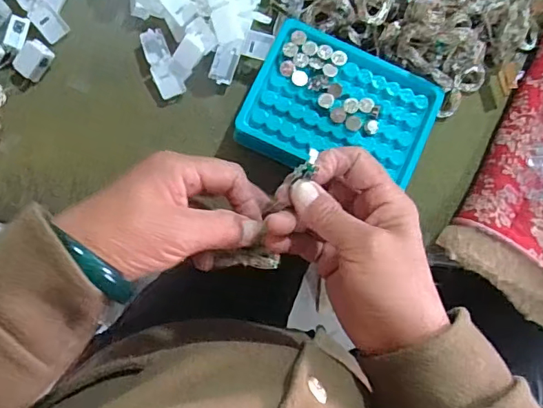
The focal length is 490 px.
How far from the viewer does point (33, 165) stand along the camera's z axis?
1.195ft

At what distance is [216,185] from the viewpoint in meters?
0.30

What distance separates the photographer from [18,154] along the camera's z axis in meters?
0.36

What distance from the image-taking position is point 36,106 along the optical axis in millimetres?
372

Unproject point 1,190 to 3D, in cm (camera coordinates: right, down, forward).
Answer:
(-19.7, -1.0, 35.9)

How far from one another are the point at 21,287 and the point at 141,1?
0.775 feet

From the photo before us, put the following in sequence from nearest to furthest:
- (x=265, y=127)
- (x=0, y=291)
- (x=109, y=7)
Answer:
(x=0, y=291) < (x=265, y=127) < (x=109, y=7)

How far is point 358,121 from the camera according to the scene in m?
0.35

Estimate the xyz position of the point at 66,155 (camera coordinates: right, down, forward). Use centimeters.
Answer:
(-15.5, -3.7, 37.0)

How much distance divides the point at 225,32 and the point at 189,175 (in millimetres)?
120

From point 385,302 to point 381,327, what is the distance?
0.02m

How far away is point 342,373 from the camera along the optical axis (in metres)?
0.29

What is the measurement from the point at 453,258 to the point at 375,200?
10.3 centimetres

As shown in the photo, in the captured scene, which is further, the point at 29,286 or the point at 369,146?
the point at 369,146

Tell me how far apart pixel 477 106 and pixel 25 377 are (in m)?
0.37

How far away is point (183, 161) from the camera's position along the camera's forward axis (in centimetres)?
28.9

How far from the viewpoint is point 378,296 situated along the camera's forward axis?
265 millimetres

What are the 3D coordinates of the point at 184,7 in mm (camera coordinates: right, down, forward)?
(-65, -146, 365)

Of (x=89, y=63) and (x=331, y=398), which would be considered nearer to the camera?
(x=331, y=398)

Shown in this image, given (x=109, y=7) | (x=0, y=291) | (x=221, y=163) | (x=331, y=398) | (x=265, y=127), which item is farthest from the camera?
(x=109, y=7)

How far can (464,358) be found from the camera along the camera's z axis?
26.2 centimetres

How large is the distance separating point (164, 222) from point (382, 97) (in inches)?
7.56

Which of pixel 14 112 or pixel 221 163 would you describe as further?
pixel 14 112
